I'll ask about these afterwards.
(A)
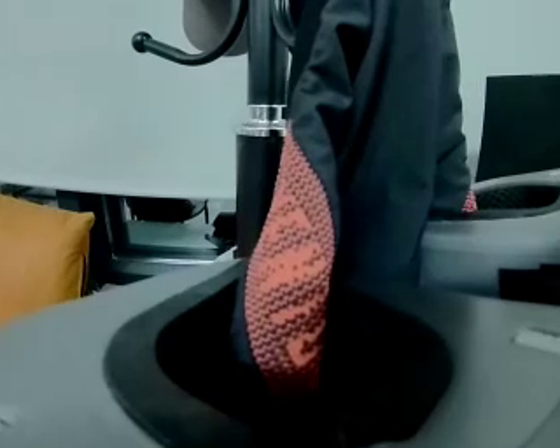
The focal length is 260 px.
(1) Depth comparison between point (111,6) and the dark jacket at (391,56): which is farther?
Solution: point (111,6)
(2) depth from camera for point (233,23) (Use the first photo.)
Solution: 0.158 m
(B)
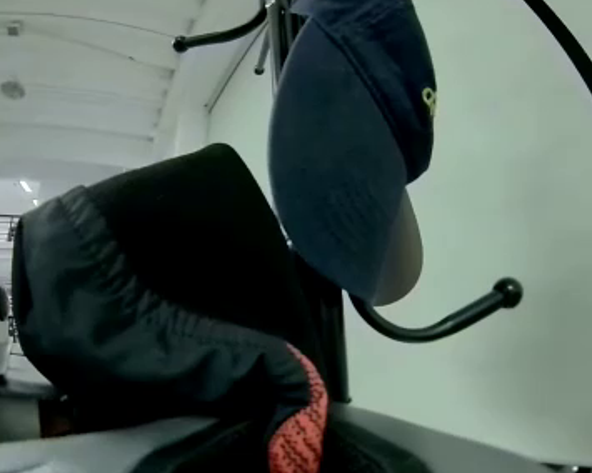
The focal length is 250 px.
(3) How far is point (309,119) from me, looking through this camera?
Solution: 0.100 m
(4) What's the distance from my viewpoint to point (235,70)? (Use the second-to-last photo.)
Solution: 0.486 m
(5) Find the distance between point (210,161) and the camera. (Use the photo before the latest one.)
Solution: 0.576 m
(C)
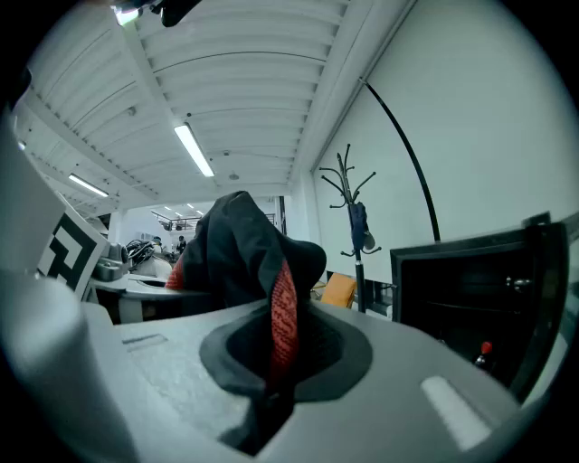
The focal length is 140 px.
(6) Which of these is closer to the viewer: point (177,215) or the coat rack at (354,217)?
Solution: the coat rack at (354,217)
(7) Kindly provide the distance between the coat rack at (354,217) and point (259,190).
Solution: 3.171 m
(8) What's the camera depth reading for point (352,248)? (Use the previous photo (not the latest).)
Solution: 0.111 m
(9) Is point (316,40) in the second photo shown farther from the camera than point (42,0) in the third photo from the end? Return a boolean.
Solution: false
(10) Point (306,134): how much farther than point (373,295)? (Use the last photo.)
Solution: 0.535 m
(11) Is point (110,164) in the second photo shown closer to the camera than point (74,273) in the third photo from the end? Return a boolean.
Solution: false
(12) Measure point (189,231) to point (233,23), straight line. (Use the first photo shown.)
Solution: 1.025 m
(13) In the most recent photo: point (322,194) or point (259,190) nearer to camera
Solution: point (322,194)
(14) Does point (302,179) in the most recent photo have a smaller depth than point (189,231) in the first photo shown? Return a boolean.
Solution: false
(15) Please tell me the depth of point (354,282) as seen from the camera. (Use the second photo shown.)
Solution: 0.118 m
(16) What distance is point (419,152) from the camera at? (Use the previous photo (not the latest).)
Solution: 0.126 m
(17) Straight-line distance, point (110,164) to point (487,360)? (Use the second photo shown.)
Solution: 3.265 m
